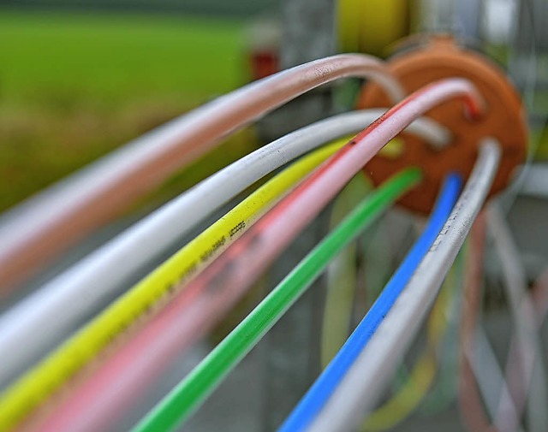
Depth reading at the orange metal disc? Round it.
40 centimetres
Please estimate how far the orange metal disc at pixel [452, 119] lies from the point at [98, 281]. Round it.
18 centimetres
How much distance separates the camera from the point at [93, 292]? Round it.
26 centimetres
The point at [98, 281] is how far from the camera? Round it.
26 centimetres
